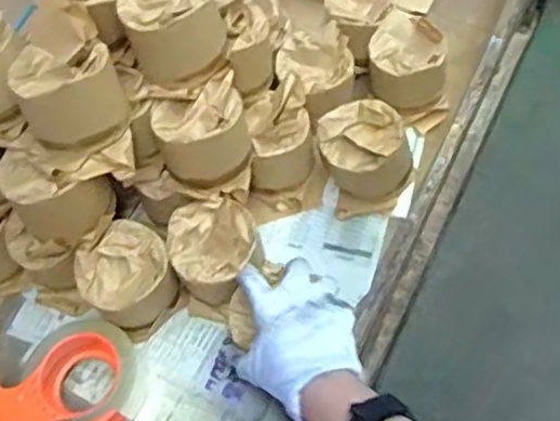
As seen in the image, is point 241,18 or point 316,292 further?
point 241,18

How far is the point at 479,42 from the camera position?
898 mm

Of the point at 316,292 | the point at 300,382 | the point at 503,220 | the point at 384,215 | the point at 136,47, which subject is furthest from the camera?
the point at 503,220

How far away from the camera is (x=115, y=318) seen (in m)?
0.76

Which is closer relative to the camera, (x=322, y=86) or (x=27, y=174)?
(x=27, y=174)

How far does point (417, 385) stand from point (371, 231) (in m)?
0.79

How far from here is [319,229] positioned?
0.81 metres

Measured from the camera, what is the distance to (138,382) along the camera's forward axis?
0.75 meters

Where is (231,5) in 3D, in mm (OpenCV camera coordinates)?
(-53, -224, 739)

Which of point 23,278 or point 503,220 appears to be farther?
point 503,220

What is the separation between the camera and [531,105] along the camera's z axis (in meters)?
2.00

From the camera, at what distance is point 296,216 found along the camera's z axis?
82.0cm

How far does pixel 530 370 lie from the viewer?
1.53 meters

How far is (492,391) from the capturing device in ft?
4.93

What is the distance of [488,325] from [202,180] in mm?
1082

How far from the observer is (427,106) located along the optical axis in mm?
838

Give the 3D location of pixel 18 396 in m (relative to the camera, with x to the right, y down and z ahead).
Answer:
(-0.256, 0.181, 0.707)

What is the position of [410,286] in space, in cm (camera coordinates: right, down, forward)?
(18.9, 10.8, 100.4)

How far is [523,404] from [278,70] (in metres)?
1.04

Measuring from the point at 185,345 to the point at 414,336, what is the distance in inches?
36.62

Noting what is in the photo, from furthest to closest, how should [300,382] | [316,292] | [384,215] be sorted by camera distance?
[384,215], [316,292], [300,382]

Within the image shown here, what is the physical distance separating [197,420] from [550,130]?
1.61 metres

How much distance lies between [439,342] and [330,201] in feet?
2.83
